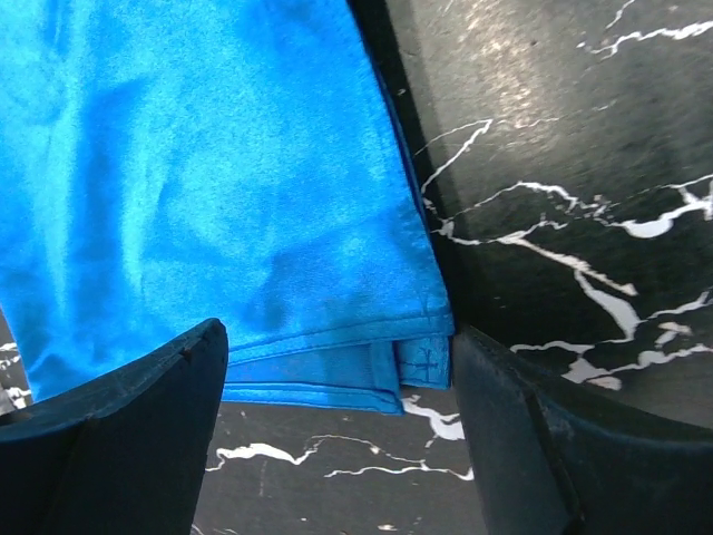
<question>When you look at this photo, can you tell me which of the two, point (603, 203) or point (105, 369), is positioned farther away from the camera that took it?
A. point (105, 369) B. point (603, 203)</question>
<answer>A. point (105, 369)</answer>
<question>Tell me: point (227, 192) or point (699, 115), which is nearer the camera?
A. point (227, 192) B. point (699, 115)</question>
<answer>B. point (699, 115)</answer>
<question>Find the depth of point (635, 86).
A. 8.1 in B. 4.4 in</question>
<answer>B. 4.4 in</answer>
